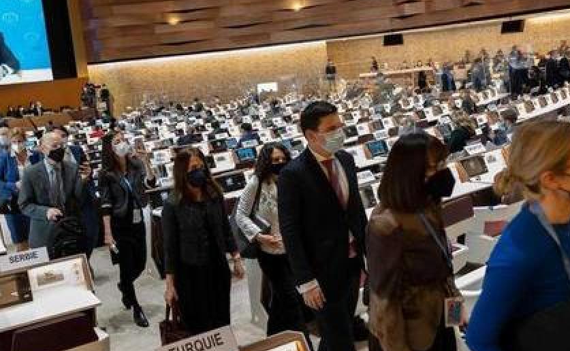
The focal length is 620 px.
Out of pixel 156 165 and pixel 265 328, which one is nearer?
pixel 265 328

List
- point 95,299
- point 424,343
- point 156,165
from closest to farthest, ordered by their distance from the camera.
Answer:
1. point 424,343
2. point 95,299
3. point 156,165

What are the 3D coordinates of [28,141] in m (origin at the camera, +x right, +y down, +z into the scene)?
(-5.34, -0.71, 12.62)

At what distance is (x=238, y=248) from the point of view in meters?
3.97

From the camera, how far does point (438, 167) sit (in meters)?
2.21

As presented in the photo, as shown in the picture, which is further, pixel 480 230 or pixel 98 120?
pixel 98 120

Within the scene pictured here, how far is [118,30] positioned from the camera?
26562mm

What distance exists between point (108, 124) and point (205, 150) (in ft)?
24.7

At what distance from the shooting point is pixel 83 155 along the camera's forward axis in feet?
31.8

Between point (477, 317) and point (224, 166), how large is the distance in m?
7.11

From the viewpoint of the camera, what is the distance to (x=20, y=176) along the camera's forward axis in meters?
6.62

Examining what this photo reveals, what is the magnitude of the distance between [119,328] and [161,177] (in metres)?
3.73

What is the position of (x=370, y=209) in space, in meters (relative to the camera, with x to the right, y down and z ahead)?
(0.73, 0.29, 5.44)

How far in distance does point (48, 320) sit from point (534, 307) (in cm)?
271

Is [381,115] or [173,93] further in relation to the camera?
[173,93]

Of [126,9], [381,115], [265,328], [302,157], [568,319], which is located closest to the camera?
[568,319]

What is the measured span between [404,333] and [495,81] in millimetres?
17700

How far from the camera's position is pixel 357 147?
841cm

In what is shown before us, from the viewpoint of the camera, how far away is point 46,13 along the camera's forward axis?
25.5 meters

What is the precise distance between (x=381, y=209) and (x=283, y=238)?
27.6 inches

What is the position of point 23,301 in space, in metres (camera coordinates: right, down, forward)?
(-1.60, 0.77, 3.74)

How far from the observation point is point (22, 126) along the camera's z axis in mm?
20311

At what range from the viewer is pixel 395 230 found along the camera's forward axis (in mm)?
2164
